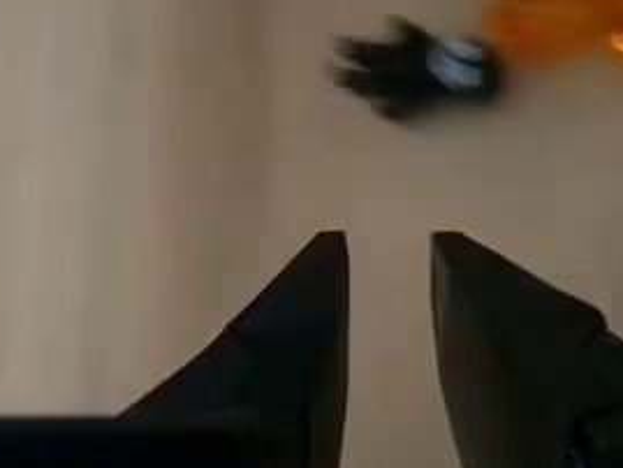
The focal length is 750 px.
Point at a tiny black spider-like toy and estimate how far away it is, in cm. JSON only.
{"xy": [413, 72], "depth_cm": 15.0}
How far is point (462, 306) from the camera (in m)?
0.089
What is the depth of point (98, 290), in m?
0.184
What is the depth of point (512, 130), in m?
0.146
